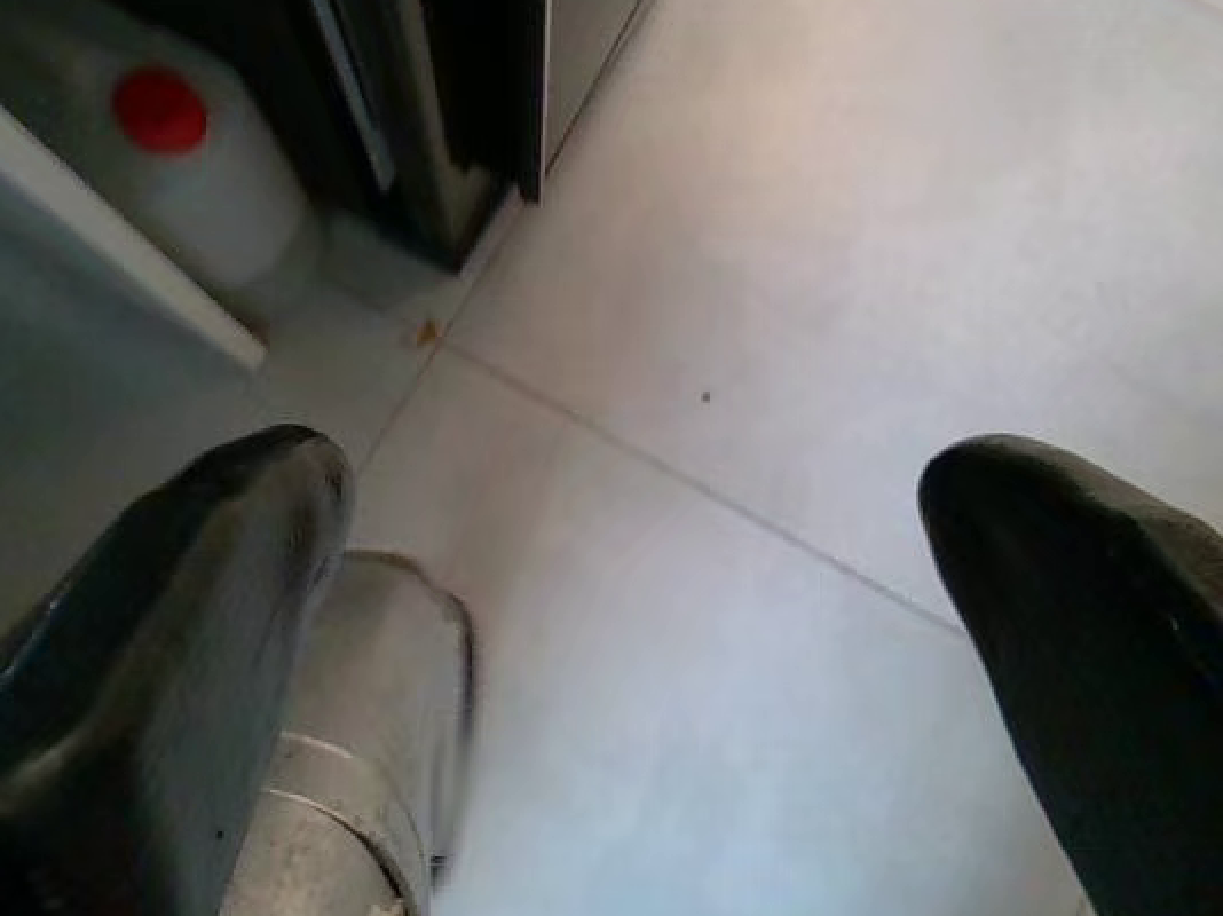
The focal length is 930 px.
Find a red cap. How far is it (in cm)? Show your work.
Pixel: (166, 115)
Opposite edges: (113, 111), (207, 111)
Size in the image = 207 - 113 = 94 px
Actual size ≈ 4.5 cm
Depth = focal length * actual size / size in the image = 930 * 4.5 / 94 = 44.5 cm
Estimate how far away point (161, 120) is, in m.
0.457
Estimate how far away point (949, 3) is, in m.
0.789
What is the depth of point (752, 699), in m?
0.645
